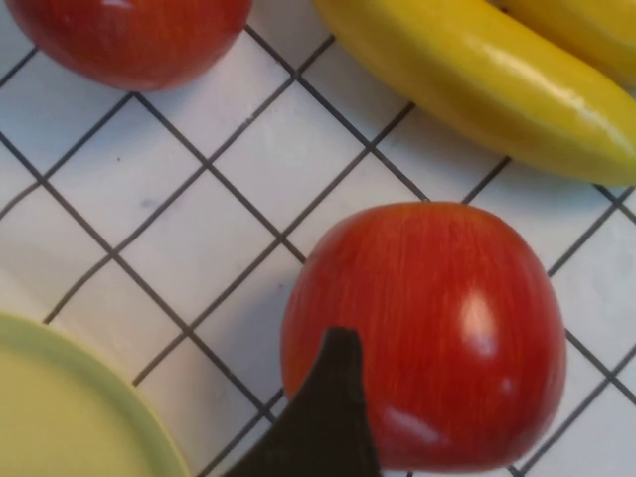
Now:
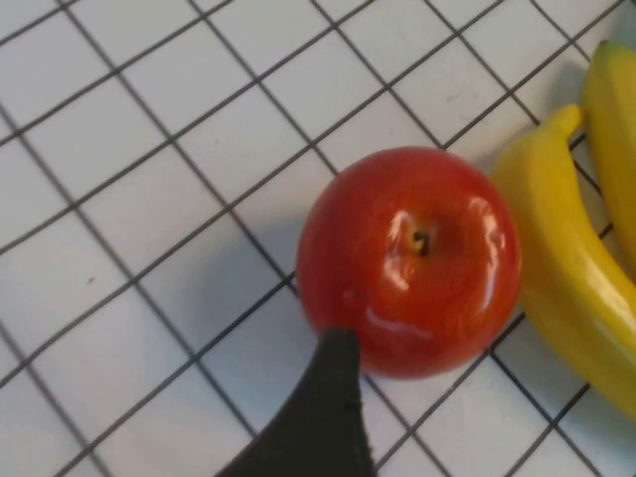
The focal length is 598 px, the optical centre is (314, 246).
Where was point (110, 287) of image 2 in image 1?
out of view
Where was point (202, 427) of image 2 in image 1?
out of view
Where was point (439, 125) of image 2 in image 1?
out of view
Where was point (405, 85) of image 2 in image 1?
out of view
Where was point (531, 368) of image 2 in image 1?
[345, 88]
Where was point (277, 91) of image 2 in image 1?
out of view
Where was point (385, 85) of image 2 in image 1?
out of view
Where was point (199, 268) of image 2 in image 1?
out of view
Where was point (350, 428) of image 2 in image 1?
on the gripper
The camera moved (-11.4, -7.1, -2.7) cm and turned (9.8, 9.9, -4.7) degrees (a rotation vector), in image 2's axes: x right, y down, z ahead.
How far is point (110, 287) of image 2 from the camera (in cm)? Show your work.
In image 1: out of view, so can't triangulate
Depth by eye ≈ 23.7 cm
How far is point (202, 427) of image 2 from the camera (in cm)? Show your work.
In image 1: out of view, so can't triangulate
Depth by eye ≈ 22.9 cm
